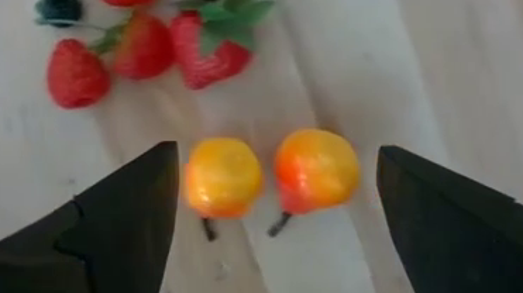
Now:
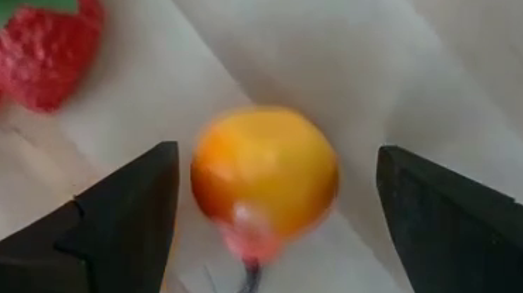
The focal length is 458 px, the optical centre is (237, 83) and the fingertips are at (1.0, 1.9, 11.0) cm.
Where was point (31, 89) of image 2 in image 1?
[199, 78]
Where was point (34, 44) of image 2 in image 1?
[224, 61]
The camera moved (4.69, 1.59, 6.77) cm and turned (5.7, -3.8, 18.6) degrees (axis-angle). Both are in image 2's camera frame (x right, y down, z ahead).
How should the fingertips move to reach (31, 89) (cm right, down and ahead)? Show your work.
Match in image 1: (199, 78)
Lens distortion: small
With the camera's turn undone = (199, 78) rotated by (-5.7, 3.8, -18.6) degrees = (237, 130)
Parallax in x = 237 - 31 = 206 px
Pixels from centre = 237 - 237 = 0 px
Depth = (focal length * move right - pixels from centre * move ahead) / parallax = (458 * 4.69 - 0 * 6.77) / 206 = (2148.02 - 0) / 206 = 2148.02 / 206 = 10.4 cm
Right of the camera = (x - centre x) * depth / focal length = (31 - 237) * 10.4 / 458 = -4.7 cm
Down from the camera = (y - centre y) * depth / focal length = (89 - 83) * 10.4 / 458 = 0.1 cm
Offset = (right, down, depth) - fingertips = (-4.7, 0.1, 10.4) - (1.0, 1.9, 11.0) = (-5.7, -1.8, -0.6) cm
If I closed now, would that point be between the fingertips? no
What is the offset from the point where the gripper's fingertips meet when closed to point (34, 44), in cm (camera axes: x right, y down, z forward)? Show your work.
Match in image 1: (224, 61)
Lens distortion: small
With the camera's turn undone = (224, 61) rotated by (-5.7, 3.8, -18.6) degrees = (255, 106)
Parallax in x = 255 - 34 = 221 px
Pixels from centre = 255 - 237 = 18 px
Depth = (focal length * move right - pixels from centre * move ahead) / parallax = (458 * 4.69 - 18 * 6.77) / 221 = (2148.02 - 121.86) / 221 = 2026.16 / 221 = 9.2 cm
Right of the camera = (x - centre x) * depth / focal length = (34 - 237) * 9.2 / 458 = -4.1 cm
Down from the camera = (y - centre y) * depth / focal length = (44 - 83) * 9.2 / 458 = -0.8 cm
Offset = (right, down, depth) - fingertips = (-4.1, -0.8, 9.2) - (1.0, 1.9, 11.0) = (-5.1, -2.7, -1.8) cm
If I closed now, would that point be between the fingertips? no
